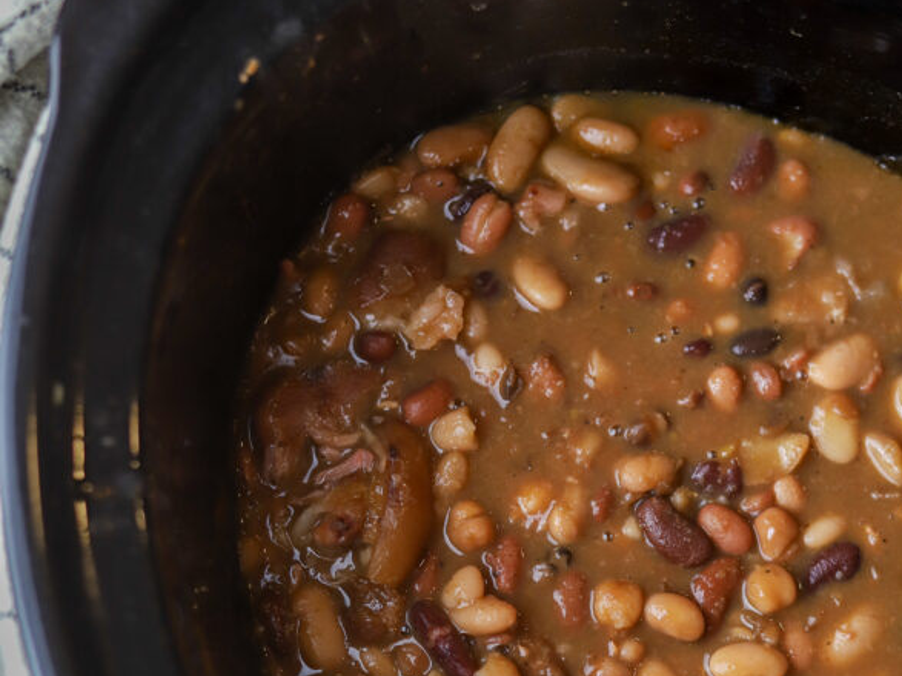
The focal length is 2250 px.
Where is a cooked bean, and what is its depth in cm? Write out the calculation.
Position in the image: (589, 175)
Edge pixels: (541, 159), (635, 194)
Apparent size = sqrt((635 - 541)^2 + (194 - 159)^2) = 100 px
True size: about 2.1 cm
Depth = focal length * true size / apparent size = 2250 * 2.1 / 100 = 47.2 cm
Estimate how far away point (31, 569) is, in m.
0.398
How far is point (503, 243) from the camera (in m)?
0.475
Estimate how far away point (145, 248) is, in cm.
41.6
